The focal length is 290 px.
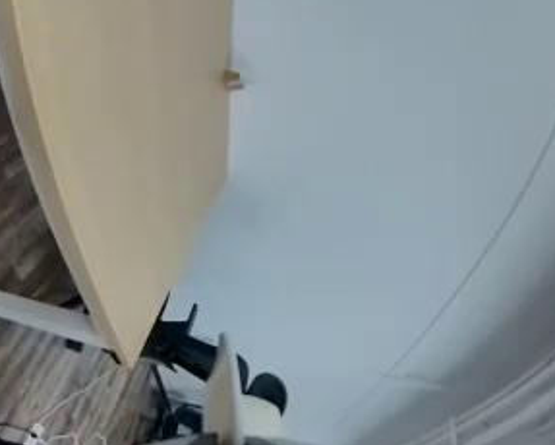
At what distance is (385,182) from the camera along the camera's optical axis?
1.347 metres

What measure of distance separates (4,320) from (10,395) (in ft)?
1.195

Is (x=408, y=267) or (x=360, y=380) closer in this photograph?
(x=408, y=267)

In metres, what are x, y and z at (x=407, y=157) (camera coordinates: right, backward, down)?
(0.555, -1.278, -0.289)

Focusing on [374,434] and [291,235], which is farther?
[374,434]

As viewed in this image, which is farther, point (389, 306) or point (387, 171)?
point (389, 306)

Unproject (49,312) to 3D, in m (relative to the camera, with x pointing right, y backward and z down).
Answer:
(-0.541, -0.538, 0.192)

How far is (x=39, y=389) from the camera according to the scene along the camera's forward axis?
958 mm

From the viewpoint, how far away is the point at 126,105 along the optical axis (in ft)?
1.440

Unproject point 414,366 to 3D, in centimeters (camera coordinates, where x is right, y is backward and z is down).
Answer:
(111.2, -204.5, 105.2)

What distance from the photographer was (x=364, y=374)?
2143 mm

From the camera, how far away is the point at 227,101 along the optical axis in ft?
3.822

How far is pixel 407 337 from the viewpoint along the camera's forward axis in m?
1.875

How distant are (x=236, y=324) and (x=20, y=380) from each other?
1375 mm

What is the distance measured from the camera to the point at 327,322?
184.0 centimetres

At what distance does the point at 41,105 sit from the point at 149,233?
378 millimetres

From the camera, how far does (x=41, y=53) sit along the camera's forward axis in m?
0.239

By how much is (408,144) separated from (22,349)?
190.1cm

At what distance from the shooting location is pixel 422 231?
145.6cm

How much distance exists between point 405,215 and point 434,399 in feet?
6.669

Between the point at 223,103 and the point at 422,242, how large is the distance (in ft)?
3.758

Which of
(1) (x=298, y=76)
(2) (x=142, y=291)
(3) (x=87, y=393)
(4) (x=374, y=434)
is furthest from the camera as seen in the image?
(4) (x=374, y=434)

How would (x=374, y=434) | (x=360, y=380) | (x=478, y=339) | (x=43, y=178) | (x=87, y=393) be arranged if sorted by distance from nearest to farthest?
(x=43, y=178)
(x=87, y=393)
(x=478, y=339)
(x=360, y=380)
(x=374, y=434)
